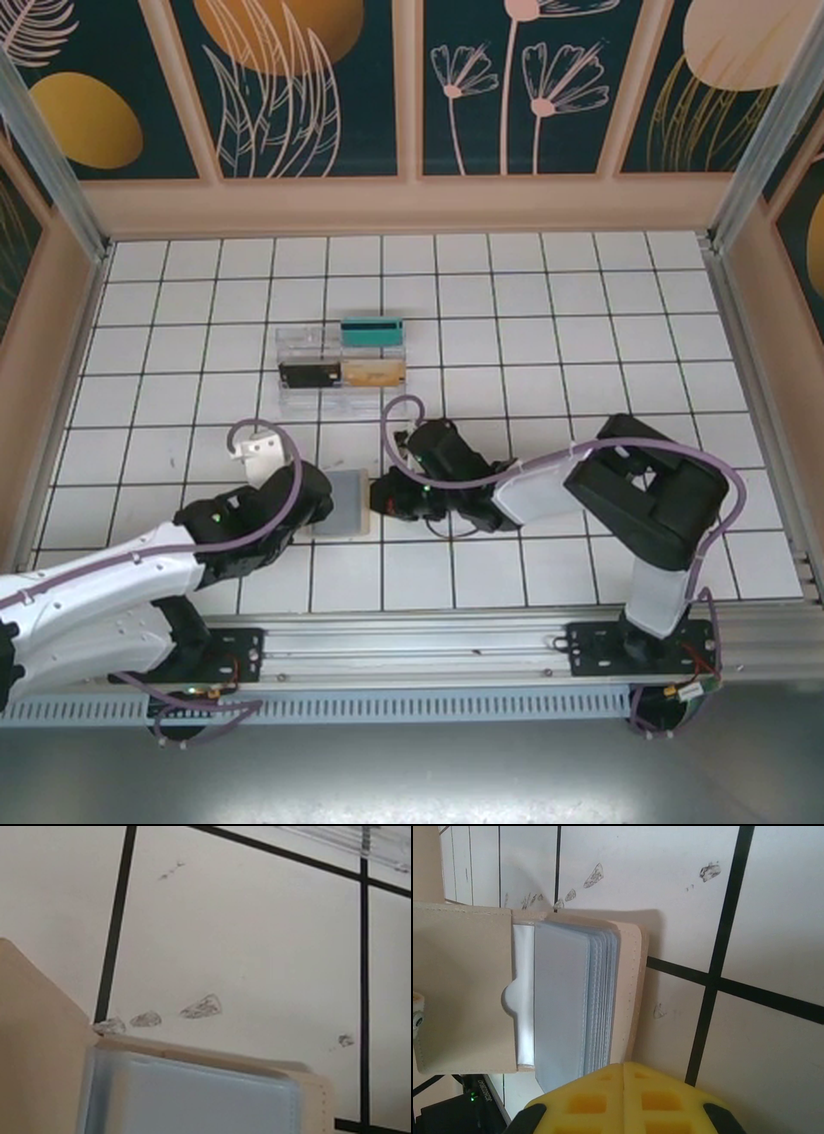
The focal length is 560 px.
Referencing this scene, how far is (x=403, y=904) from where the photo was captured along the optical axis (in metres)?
0.246

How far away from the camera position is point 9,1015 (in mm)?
100

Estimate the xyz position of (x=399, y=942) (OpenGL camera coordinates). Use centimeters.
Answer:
(7.6, 1.5, -23.8)

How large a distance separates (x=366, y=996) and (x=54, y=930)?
0.120 m

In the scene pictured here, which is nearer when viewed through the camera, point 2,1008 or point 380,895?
point 2,1008

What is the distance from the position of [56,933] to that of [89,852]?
0.109 feet

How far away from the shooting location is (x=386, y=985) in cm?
22.9

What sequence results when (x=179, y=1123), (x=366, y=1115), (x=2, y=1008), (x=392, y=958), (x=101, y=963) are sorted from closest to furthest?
(x=2, y=1008) < (x=179, y=1123) < (x=101, y=963) < (x=366, y=1115) < (x=392, y=958)

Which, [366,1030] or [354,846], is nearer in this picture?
[366,1030]

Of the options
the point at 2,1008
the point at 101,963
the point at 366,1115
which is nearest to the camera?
the point at 2,1008

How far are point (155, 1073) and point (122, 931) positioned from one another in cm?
5.2

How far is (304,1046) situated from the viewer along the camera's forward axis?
0.670 ft

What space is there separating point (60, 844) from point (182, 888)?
45 millimetres

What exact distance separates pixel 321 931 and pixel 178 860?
6.2 centimetres

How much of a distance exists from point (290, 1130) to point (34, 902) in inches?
4.22

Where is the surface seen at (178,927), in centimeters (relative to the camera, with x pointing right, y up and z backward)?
(-1.0, 1.8, -19.5)

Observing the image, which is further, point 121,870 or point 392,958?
point 392,958

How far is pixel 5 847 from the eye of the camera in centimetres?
17.5

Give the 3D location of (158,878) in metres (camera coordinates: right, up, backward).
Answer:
(-0.017, 0.036, -0.198)

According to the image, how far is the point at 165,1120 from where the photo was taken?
157 millimetres

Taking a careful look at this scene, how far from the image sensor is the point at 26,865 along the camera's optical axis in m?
0.177

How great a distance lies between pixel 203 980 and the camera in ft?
0.636

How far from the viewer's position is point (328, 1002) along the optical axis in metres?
0.214
